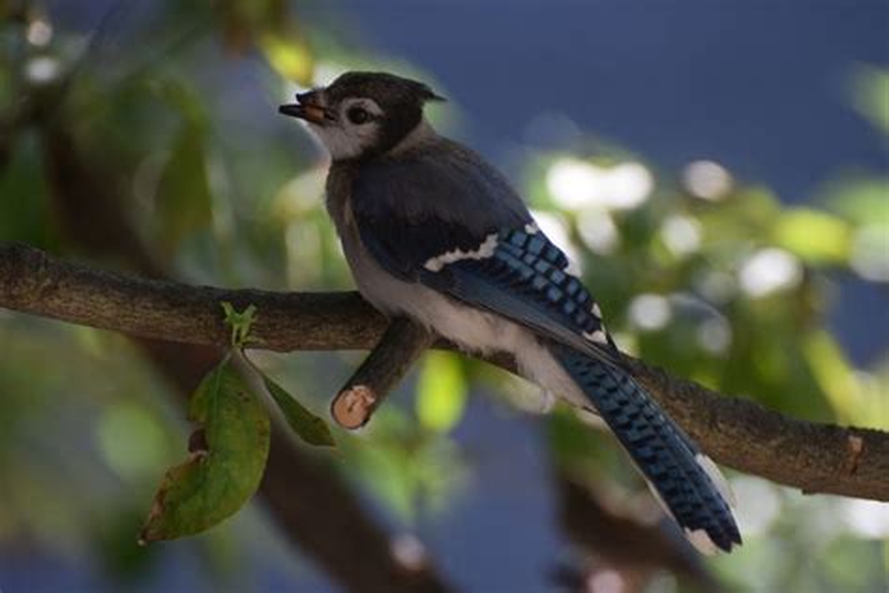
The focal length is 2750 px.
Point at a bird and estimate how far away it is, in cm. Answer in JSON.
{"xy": [490, 278], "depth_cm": 113.9}
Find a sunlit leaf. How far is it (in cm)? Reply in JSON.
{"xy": [214, 460], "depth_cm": 95.3}
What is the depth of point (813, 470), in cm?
107.6
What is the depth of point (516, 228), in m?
1.165
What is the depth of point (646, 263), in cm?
122.4
